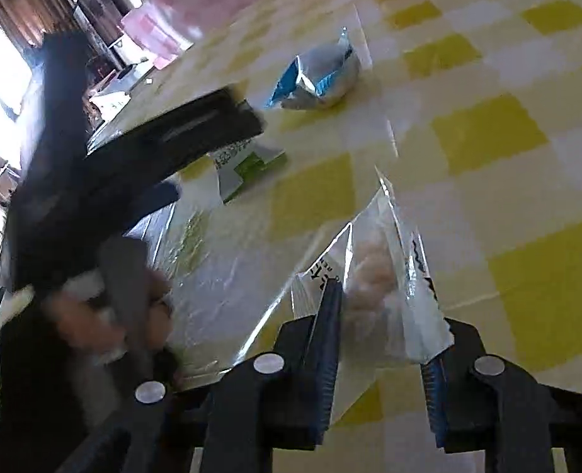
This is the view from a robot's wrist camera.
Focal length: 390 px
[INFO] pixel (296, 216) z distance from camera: 23.4 cm.
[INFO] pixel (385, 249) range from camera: 10.8 cm.
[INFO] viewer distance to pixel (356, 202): 21.5 cm.
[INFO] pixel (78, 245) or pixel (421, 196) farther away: Pixel (421, 196).
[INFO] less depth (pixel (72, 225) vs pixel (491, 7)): Pixel (72, 225).
